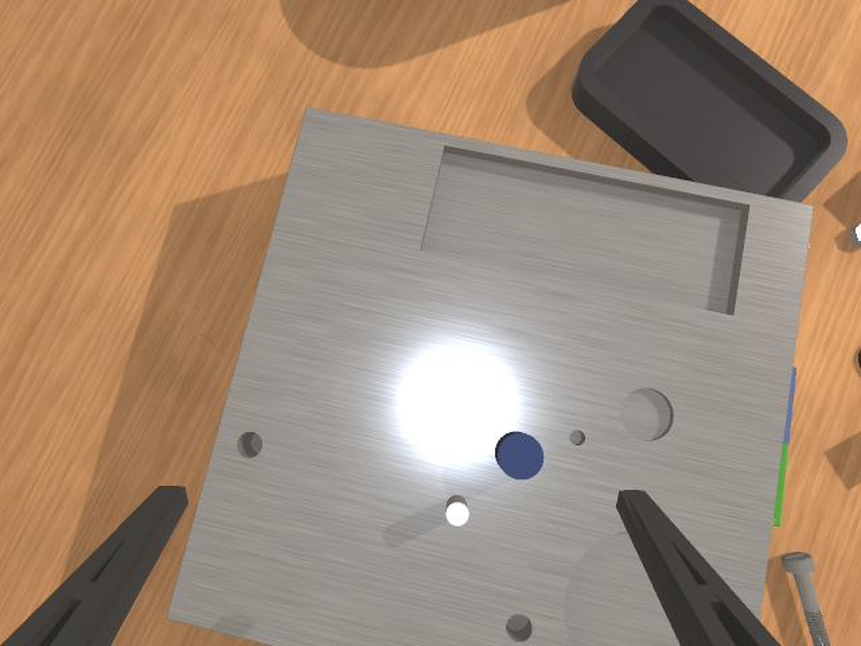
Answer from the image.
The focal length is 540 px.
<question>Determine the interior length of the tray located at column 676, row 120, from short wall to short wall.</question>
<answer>Approx. 101 mm.</answer>
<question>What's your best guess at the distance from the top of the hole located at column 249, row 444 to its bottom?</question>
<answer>Approx. 14 mm.</answer>
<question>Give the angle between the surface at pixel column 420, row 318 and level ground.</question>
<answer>Approx. 0°.</answer>
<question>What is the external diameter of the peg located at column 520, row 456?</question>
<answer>Approx. 15 mm.</answer>
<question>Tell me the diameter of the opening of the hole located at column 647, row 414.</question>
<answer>Approx. 19 mm.</answer>
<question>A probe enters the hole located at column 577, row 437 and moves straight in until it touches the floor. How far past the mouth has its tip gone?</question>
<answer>Approx. 6 mm.</answer>
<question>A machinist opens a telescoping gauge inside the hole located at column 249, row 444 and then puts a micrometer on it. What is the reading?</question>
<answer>Approx. 9 mm.</answer>
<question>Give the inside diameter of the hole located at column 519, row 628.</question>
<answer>Approx. 9 mm.</answer>
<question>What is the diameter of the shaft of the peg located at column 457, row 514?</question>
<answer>Approx. 7 mm.</answer>
